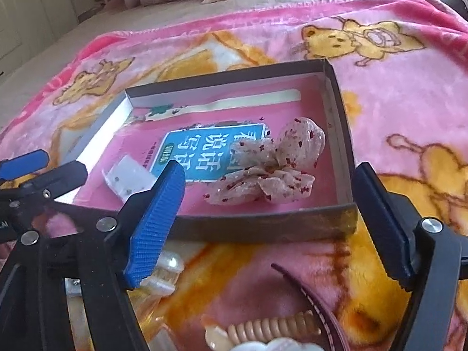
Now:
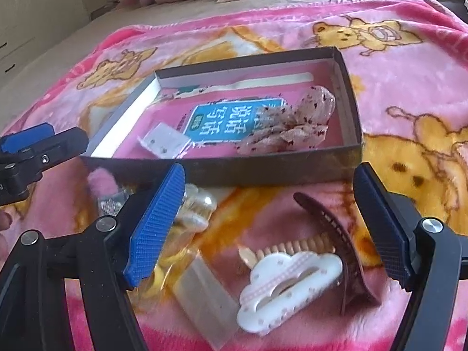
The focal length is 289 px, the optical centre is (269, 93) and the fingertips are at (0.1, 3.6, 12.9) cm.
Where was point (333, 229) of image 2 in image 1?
[316, 315]
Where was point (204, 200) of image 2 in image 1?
[168, 262]
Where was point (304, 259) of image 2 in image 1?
[282, 348]
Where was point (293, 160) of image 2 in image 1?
[271, 221]
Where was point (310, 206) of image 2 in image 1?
[290, 281]
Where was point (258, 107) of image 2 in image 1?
[236, 136]
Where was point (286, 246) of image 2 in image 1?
[262, 325]
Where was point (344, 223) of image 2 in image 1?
[332, 298]
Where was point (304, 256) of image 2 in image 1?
[282, 344]
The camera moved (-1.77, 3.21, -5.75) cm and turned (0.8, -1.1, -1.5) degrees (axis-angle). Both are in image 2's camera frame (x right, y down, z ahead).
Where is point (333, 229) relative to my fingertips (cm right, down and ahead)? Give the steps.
Match in image 1: (316, 315)
Lens distortion: too large to triangulate
Depth ≈ 18.0 cm
Right of the camera ≈ 4.4 cm
Down from the camera ≈ 9.4 cm
Offset = (right, down, depth) − fingertips = (4.4, 9.4, 18.0) − (0.1, 3.6, 12.9) = (4.3, 5.8, 5.1) cm
Between the fingers? no
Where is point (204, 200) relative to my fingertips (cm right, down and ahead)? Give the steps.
Match in image 1: (168, 262)
Lens distortion: too large to triangulate
Depth ≈ 22.9 cm
Right of the camera ≈ -5.5 cm
Down from the camera ≈ 9.1 cm
Offset = (right, down, depth) − fingertips = (-5.5, 9.1, 22.9) − (0.1, 3.6, 12.9) = (-5.6, 5.5, 10.0) cm
Between the fingers? no
